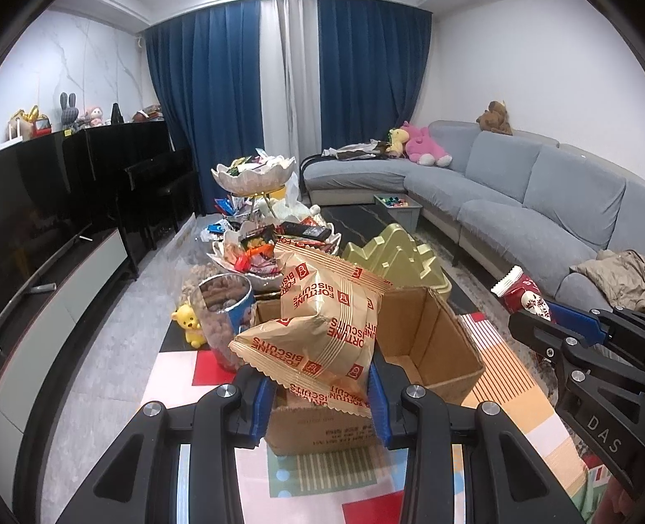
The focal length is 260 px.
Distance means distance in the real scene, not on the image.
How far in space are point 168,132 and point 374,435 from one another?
9.738 feet

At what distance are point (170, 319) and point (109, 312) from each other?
0.525 meters

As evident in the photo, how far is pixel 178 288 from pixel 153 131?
7.644ft

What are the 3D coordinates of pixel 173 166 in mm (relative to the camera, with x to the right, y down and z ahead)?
(-1259, -836, 1822)

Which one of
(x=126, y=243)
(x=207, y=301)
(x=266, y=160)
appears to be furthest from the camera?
(x=126, y=243)

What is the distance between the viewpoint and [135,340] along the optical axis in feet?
3.130

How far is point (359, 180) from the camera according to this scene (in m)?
1.821

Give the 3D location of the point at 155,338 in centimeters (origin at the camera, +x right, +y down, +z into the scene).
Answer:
(-77.8, 34.4, 97.6)

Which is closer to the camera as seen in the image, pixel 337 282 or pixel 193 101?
pixel 337 282

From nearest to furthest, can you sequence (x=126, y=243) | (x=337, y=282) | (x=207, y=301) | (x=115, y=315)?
(x=337, y=282)
(x=207, y=301)
(x=115, y=315)
(x=126, y=243)

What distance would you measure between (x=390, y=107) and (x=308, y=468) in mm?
2905

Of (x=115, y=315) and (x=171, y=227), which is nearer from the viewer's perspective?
(x=115, y=315)

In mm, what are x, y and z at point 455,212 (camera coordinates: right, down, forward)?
(718, -276, 1246)

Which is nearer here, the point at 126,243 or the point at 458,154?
the point at 126,243

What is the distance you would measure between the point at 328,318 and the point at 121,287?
1.848 metres

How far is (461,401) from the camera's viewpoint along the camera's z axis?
0.769 feet

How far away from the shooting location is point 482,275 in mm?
1267

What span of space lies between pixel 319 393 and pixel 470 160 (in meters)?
2.243

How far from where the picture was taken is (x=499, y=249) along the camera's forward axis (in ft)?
3.019

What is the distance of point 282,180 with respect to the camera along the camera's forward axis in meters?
0.540

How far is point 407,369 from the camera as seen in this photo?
0.367 meters

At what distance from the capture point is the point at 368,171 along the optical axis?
1818 mm

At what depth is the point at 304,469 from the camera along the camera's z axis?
24.6 cm
